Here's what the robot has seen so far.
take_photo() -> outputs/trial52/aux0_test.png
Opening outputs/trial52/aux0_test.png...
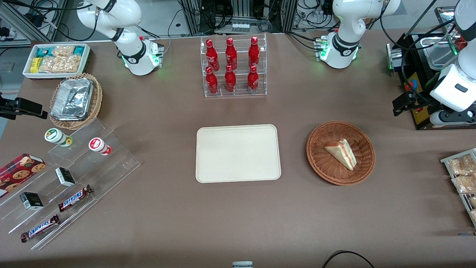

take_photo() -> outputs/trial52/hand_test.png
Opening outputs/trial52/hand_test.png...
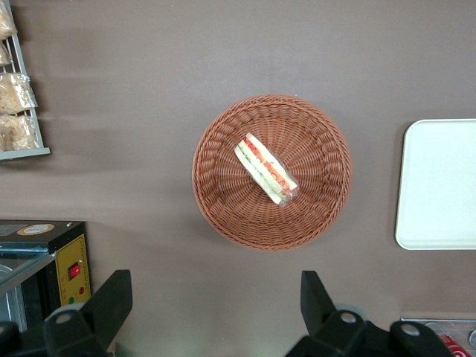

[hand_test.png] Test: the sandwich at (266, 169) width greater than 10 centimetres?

No.

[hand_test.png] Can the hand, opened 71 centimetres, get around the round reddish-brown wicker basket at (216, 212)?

Yes.

